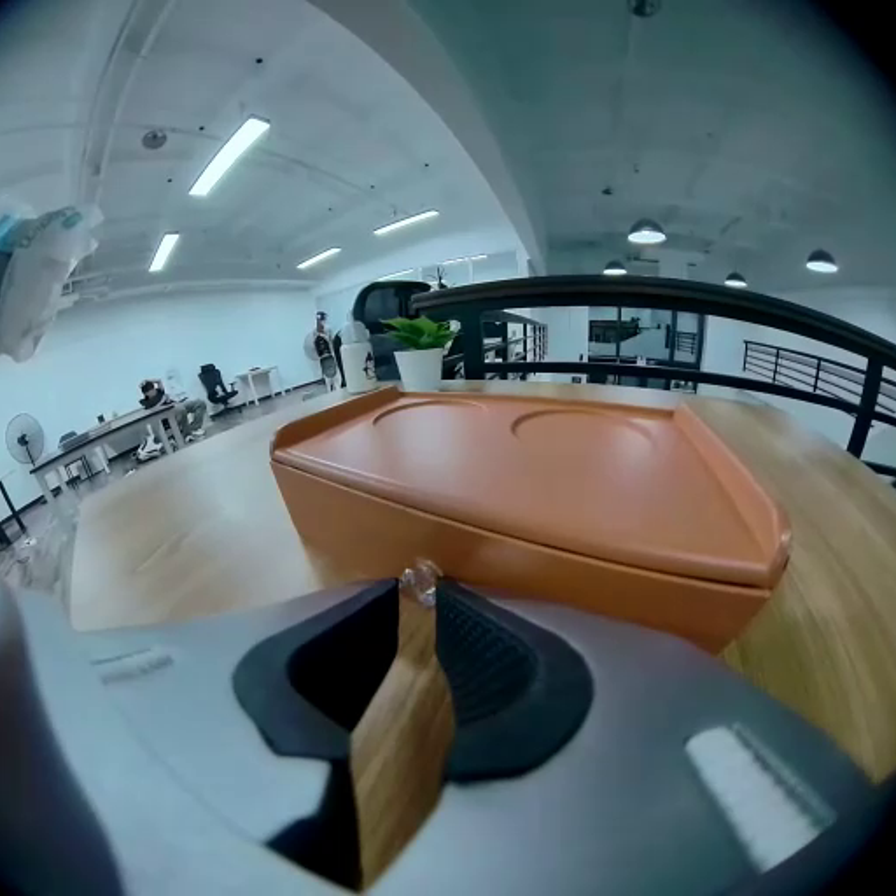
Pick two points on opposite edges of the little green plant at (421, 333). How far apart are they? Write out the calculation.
Actual size ≈ 13.7 cm
Endpoints: (391, 333), (454, 333)
Apparent size = 454 - 391 = 63 px
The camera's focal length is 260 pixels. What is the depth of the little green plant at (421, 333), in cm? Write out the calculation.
Depth = focal length * actual size / apparent size = 260 * 13.7 / 63 = 56.5 cm
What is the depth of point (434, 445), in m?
0.14
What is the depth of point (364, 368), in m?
0.69
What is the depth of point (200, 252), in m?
3.70
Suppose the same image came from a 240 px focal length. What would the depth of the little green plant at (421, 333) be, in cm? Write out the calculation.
Depth = focal length * actual size / apparent size = 240 * 13.7 / 63 = 52.2 cm
